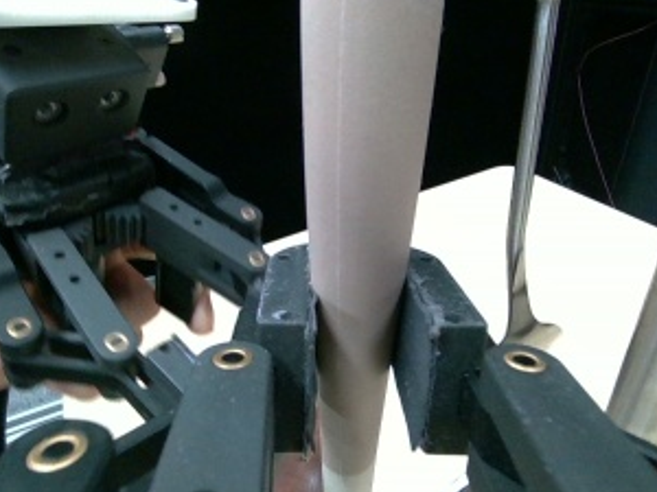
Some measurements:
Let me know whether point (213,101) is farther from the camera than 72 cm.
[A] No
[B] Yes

B

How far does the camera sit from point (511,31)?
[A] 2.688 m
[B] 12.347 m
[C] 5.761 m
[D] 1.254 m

D

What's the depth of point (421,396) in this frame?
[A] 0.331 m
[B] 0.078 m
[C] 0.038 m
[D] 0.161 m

B

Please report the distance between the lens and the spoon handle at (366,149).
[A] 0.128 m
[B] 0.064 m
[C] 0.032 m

B

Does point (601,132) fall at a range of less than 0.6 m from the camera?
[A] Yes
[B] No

B

